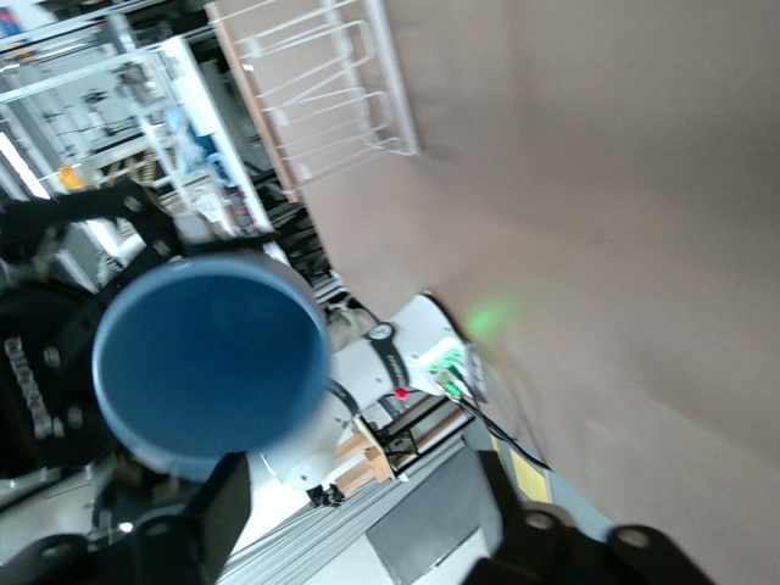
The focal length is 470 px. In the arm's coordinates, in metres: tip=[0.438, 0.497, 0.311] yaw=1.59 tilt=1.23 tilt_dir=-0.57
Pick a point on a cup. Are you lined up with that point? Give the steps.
Cup: at (209, 367)
Where the gripper would land if it went straight down: right of the picture
Offset right in the picture ≈ -0.078 m
Offset up in the picture ≈ -0.024 m
Picture right, in the arm's axes = (cos(yaw), sin(yaw)) = (cos(1.59), sin(1.59)) = (-0.019, 1.000)
Picture up, in the arm's axes = (-sin(yaw), cos(yaw)) = (-1.000, -0.019)
Move = offset right × picture right + offset up × picture up = -0.078 × (-0.019, 1.000) + (-0.024) × (-1.000, -0.019) = (0.025, -0.078) m
New position = tip + move = (0.438, 0.497) + (0.025, -0.078) = (0.463, 0.419) m
Distance to move = √(0.025² + (-0.078)²) = 0.082 m
Lined up (within 0.02 m)? 0.082 ≥ 0.02, so no
